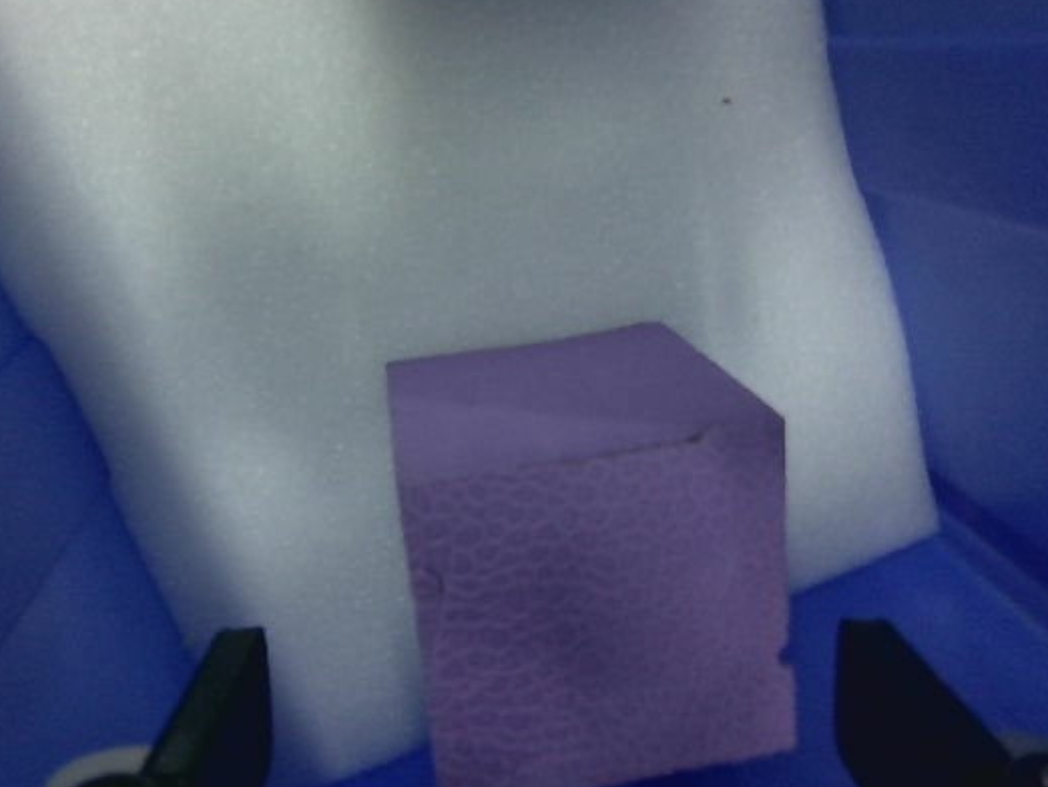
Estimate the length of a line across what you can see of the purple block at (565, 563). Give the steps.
Physical size ≈ 6.2 cm
Opposite edges: (413, 584), (783, 534)
Size in the image = √((783 - 413)² + (584 - 534)²) = 373 px
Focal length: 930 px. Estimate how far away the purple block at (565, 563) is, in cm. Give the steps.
Distance from the camera = focal length × physical size / size in the image = 930 × 6.2 / 373 = 15.5 cm
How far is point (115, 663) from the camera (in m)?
0.176
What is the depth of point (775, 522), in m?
0.155
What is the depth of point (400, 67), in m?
0.183
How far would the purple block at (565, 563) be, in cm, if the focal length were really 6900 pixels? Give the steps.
Distance from the camera = focal length × physical size / size in the image = 6900 × 6.2 / 373 = 114.7 cm
